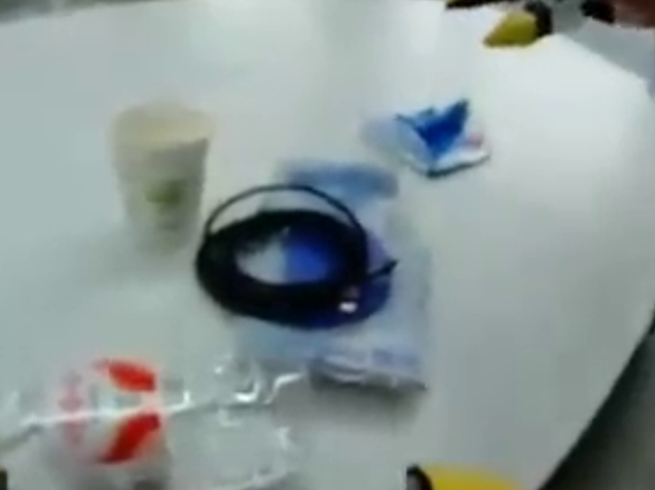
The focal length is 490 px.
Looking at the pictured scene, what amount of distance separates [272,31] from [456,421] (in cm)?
80.9

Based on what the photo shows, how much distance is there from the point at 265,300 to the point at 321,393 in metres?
0.064

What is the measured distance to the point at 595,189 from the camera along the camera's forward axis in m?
0.552

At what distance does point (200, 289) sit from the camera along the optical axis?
0.303m

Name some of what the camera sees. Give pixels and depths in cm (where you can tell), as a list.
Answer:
- paper cup (161, 163): 28.9 cm
- blue bag (384, 300): 31.1 cm
- black cable coil (293, 251)
- crushed clear bottle (114, 426)

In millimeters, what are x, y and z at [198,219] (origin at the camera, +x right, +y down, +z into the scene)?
(-92, -19, 346)

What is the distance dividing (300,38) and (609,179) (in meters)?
0.571

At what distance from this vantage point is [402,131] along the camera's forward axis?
0.489 m

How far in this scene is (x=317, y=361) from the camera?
9.79 inches

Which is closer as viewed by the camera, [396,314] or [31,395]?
[31,395]

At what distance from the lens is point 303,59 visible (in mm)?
735

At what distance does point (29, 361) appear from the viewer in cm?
23.0

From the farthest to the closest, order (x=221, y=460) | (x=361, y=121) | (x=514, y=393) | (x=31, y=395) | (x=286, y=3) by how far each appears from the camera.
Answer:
(x=286, y=3) → (x=361, y=121) → (x=514, y=393) → (x=221, y=460) → (x=31, y=395)

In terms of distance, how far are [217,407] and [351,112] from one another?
44.4 centimetres

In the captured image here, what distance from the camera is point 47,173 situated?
381mm

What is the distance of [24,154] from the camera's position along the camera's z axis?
15.76 inches

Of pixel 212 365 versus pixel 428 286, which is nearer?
pixel 212 365

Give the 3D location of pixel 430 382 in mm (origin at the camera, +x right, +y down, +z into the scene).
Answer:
(63, 78, 278)
